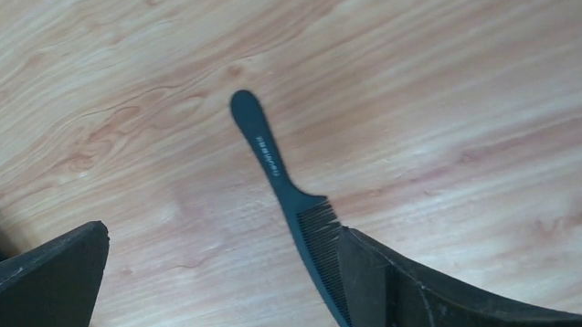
Operator: Left/right offset of the long black comb with respect to the end effector? Measure in centimetres. Answer in JSON. Positive means right.
Robot: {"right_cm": 5.6}
Operator: How far away along the pointing direction is the long black comb from the gripper fingertips? Measure in centimetres. Answer in JSON.
Robot: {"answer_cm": 7.8}
